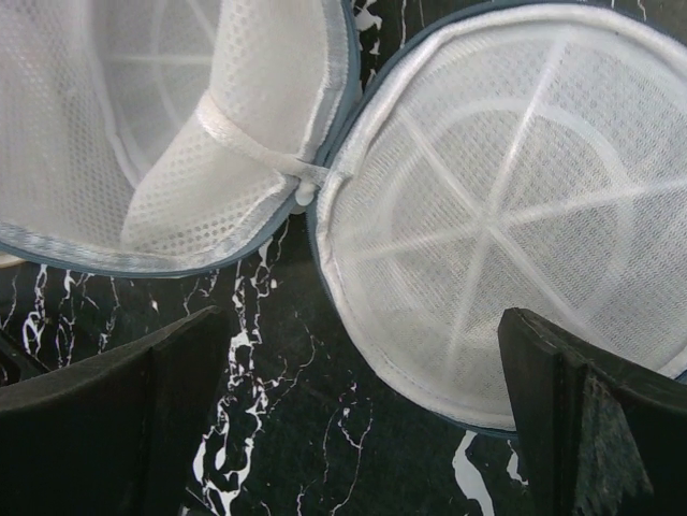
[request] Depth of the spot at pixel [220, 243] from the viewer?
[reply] about 20.0 centimeters
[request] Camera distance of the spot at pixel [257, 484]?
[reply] about 25.4 centimeters
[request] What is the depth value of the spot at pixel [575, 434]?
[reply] about 8.9 centimeters
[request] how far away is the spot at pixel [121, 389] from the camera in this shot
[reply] about 9.0 centimeters
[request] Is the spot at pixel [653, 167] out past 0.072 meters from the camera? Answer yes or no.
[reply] yes
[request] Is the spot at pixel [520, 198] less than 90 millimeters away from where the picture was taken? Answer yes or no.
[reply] no
